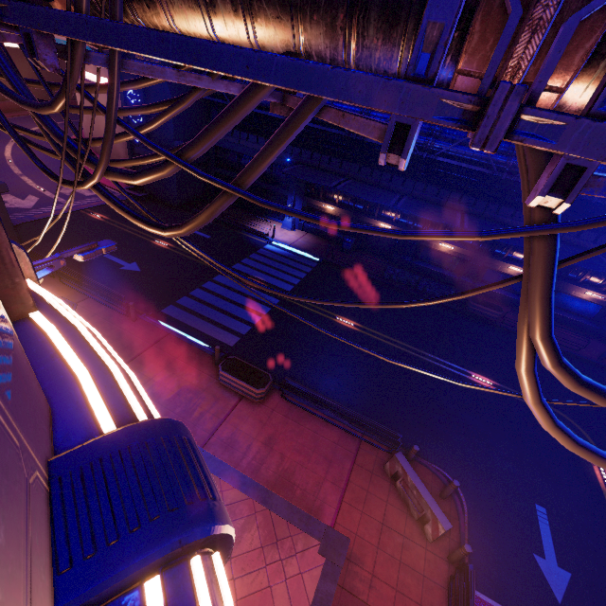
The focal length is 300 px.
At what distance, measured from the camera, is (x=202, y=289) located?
18375 millimetres

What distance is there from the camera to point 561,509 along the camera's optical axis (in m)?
11.4

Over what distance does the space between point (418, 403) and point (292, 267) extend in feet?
41.9

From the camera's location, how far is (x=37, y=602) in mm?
742

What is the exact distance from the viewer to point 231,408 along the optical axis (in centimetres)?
1206

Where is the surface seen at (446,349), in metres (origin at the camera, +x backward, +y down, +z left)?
(-17.98, 2.78, -8.51)

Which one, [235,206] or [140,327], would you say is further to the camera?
[235,206]

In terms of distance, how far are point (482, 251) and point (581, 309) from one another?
8184 millimetres

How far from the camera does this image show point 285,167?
25.9m

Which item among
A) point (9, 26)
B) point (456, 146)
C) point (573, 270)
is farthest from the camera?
point (573, 270)

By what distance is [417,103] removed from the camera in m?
2.02

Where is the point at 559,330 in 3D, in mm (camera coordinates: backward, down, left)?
(-21906, 2019, -18518)

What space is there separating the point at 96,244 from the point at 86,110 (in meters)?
2.29

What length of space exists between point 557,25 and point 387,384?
47.4 ft

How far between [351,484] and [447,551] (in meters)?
3.34

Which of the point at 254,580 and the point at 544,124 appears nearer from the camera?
the point at 544,124

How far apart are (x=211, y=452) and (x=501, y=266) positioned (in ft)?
75.4

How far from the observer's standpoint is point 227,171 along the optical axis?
93.2 ft

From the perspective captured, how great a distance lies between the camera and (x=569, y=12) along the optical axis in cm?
183

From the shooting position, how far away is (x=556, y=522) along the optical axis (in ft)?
36.1

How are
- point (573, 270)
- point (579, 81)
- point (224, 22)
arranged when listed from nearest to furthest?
point (579, 81) < point (224, 22) < point (573, 270)

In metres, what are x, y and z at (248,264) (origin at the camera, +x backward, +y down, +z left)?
(-21.77, -2.75, 3.91)

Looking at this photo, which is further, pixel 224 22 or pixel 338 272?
pixel 338 272
